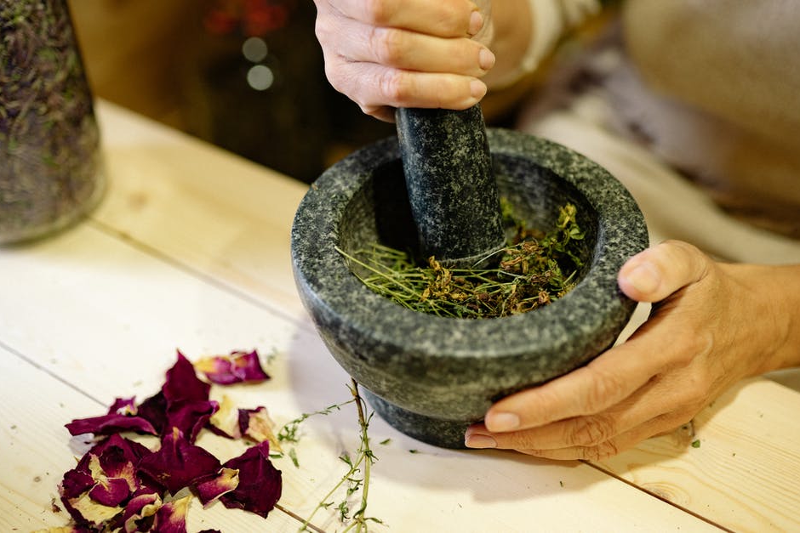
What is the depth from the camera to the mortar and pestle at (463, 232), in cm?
48.0
